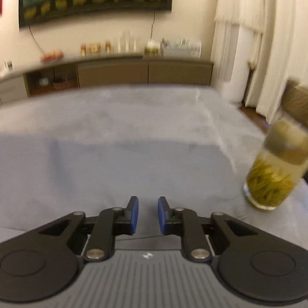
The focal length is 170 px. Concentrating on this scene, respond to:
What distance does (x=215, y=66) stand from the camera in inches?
61.56

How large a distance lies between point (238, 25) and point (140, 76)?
1.077m

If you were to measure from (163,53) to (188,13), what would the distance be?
1.955ft

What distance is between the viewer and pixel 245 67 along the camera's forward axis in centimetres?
147.3

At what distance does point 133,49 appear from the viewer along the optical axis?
144.3 cm

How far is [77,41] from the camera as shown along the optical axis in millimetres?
1414

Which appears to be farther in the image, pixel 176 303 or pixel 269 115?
pixel 269 115

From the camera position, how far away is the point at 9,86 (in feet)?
3.852

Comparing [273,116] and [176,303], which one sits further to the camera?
[273,116]

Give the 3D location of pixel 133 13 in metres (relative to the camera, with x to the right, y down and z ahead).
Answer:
(-0.183, -1.393, 1.357)

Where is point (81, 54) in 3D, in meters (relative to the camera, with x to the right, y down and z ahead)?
(-0.710, -1.018, 1.489)

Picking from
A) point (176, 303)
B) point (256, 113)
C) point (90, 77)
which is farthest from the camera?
point (256, 113)

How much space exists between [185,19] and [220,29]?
0.390m

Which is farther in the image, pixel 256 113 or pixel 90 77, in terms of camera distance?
pixel 256 113

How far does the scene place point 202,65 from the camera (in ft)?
4.793

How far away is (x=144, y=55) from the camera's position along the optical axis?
1.372 meters

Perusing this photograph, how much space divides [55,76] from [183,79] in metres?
1.240

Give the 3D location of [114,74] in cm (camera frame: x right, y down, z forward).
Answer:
(-32.5, -66.5, 137.0)

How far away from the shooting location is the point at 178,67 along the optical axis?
1.440 m

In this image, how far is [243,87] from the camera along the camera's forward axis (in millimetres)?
1629

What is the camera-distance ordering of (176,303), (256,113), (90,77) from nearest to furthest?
(176,303), (90,77), (256,113)

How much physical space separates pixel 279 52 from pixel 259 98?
0.616m

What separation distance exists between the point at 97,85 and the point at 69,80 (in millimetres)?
396
